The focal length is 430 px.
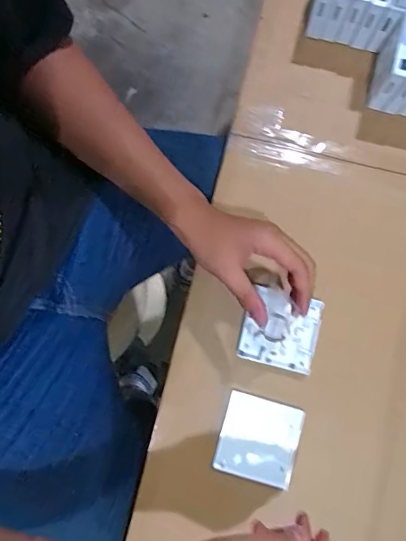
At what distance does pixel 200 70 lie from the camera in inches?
51.63

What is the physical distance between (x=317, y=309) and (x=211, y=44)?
3.799 ft

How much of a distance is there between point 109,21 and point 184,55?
26.8 cm

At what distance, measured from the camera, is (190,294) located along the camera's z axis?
50.7cm

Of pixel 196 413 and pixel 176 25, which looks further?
pixel 176 25

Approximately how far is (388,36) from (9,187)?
0.483 metres

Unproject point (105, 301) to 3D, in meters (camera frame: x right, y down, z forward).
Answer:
(-0.115, 0.036, 0.516)

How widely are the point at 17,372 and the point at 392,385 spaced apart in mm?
440

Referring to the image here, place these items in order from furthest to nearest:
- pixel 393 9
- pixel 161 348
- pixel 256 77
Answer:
pixel 161 348
pixel 256 77
pixel 393 9

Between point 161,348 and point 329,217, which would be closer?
point 329,217

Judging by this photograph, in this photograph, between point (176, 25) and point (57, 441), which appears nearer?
point (57, 441)

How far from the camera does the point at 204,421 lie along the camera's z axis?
51.2 cm

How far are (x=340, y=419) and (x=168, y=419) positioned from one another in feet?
0.705

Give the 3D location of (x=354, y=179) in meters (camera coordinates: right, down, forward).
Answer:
(0.199, -0.120, 0.547)

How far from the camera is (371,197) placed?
0.543 m

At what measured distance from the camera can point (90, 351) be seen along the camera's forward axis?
1.666ft

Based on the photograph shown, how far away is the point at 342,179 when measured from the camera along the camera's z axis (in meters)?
0.549

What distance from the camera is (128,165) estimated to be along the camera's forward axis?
0.442 metres

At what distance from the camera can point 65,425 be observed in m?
0.496

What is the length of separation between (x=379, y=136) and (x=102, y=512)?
0.565 metres

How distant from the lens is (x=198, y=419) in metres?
0.513

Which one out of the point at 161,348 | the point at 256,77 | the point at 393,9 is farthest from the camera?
the point at 161,348

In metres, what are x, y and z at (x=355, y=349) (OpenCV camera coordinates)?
(0.200, 0.103, 0.562)
